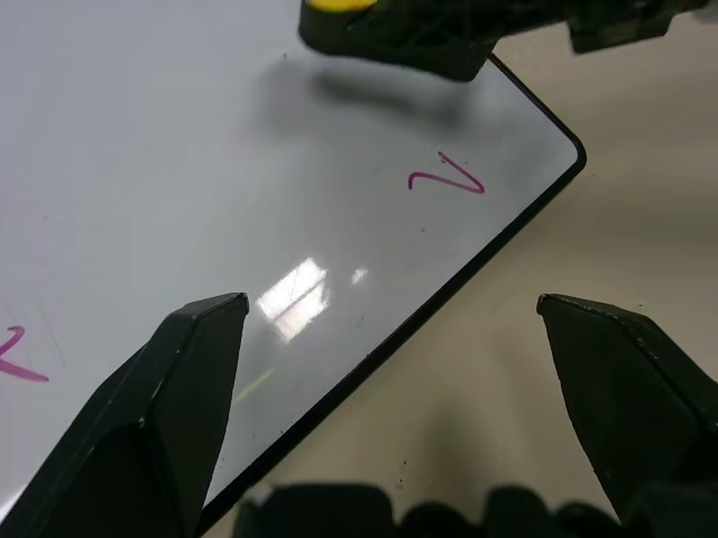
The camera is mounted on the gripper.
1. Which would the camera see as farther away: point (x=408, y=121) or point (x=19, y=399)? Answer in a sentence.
Point (x=408, y=121) is deeper.
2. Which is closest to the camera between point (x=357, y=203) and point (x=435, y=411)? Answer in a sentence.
I'd say point (x=435, y=411).
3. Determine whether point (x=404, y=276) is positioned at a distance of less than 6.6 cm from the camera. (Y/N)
N.
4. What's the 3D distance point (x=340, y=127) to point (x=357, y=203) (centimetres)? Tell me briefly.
roughly 3.5 cm
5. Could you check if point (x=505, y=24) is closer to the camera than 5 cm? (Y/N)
N.
